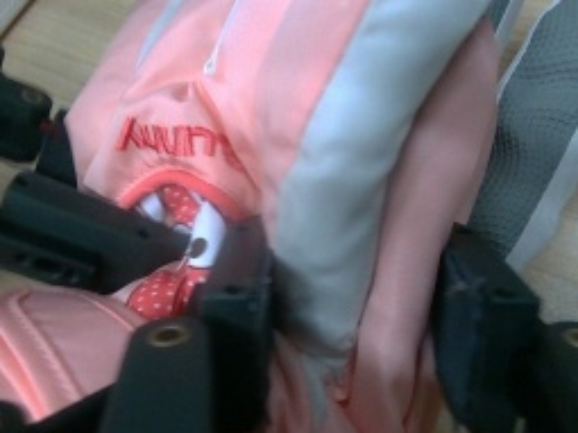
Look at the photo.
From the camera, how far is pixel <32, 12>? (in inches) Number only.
9.6

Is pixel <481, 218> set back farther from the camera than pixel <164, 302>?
Yes.

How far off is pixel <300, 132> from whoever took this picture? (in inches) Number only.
3.0

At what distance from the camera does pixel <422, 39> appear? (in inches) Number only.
2.7

